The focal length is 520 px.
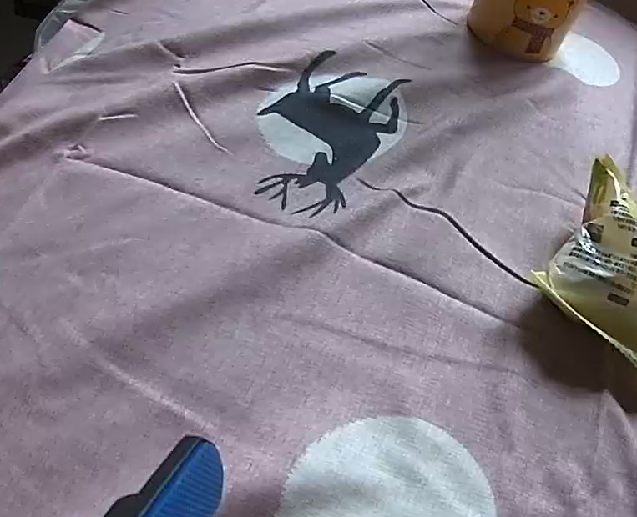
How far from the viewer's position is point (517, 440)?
15.7 cm

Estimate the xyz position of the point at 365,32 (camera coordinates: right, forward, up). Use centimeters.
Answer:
(2.1, 27.5, 13.0)

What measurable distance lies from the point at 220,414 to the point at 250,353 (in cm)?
2.3

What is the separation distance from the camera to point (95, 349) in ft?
0.539

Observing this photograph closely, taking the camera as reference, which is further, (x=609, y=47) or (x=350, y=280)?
(x=609, y=47)

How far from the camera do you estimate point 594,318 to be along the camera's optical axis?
0.169 metres

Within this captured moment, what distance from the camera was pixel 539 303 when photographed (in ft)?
0.617

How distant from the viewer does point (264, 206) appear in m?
0.203

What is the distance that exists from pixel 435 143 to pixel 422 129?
11 mm

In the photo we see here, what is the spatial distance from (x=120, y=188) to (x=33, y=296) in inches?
2.24

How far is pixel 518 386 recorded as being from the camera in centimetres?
16.8

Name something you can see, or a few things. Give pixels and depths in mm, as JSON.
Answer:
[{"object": "cloth-covered table", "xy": [107, 268], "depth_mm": 182}]

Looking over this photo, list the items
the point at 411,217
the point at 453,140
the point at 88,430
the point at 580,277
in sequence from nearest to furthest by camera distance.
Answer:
1. the point at 88,430
2. the point at 580,277
3. the point at 411,217
4. the point at 453,140

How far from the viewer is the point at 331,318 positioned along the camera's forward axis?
0.586 feet

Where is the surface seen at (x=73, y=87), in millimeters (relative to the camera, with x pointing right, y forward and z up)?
(-129, 232, 87)

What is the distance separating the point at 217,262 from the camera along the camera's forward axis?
18.7cm

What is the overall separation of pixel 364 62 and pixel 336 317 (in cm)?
14.9

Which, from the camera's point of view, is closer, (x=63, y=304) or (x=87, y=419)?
(x=87, y=419)
